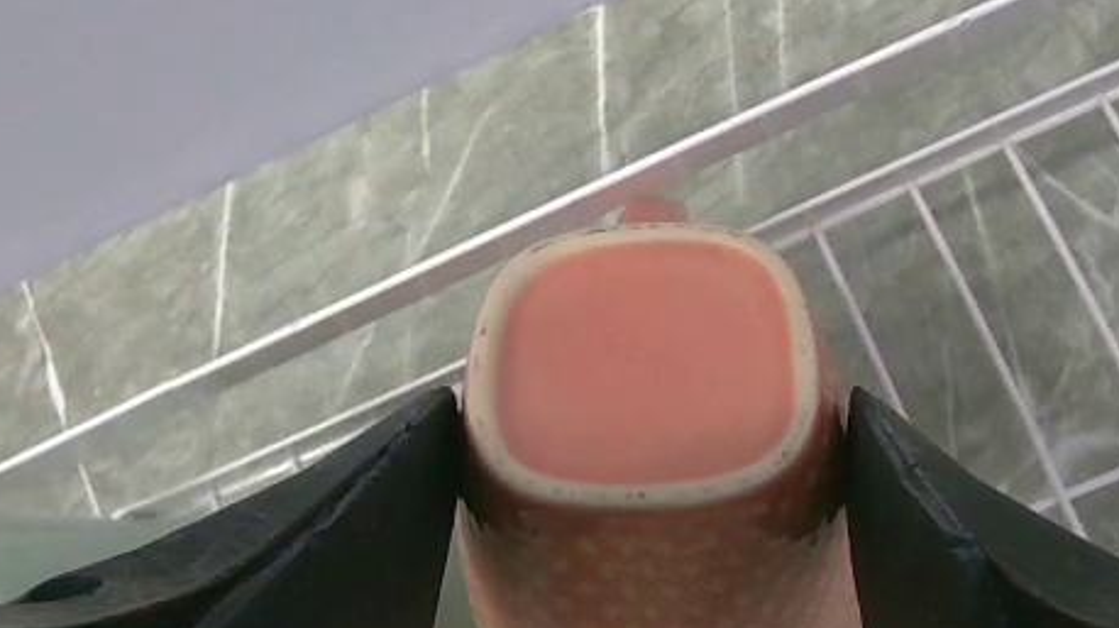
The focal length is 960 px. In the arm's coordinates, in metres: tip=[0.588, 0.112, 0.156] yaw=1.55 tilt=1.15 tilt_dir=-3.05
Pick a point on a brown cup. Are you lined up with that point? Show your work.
Brown cup: at (646, 529)
Spot straight below the gripper: (648, 421)
Offset right in the image ≈ 0.006 m
Offset up in the image ≈ -0.017 m
Image right, in the arm's axes = (cos(yaw), sin(yaw)) = (cos(1.55), sin(1.55)) = (0.021, 1.000)
Image up, in the arm's axes = (-sin(yaw), cos(yaw)) = (-1.000, 0.021)
Move = offset right × image right + offset up × image up = 0.006 × (0.021, 1.000) + (-0.017) × (-1.000, 0.021) = (0.017, 0.006) m
Target = tip + move = (0.588, 0.112) + (0.017, 0.006) = (0.605, 0.118) m
Distance to move = √(0.017² + 0.006²) = 0.018 m
Lined up (within 0.02 m)? 0.018 < 0.02, so yes
